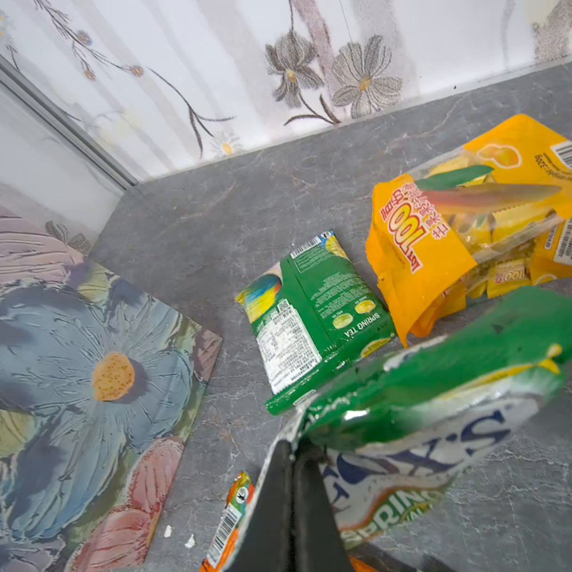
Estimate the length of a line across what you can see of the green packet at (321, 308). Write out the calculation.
Actual size ~ 11.8 cm
Edges: (259, 350), (363, 281)
Size in pixels = sqrt((363 - 259)**2 + (350 - 281)**2) = 125 px
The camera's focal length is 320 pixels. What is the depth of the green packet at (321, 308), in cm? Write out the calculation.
Depth = focal length * actual size / size in pixels = 320 * 11.8 / 125 = 30.2 cm
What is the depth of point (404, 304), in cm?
24.4
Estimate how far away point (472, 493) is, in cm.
21.5
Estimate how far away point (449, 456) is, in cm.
8.1
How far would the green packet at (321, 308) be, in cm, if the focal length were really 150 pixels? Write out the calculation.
Depth = focal length * actual size / size in pixels = 150 * 11.8 / 125 = 14.2 cm
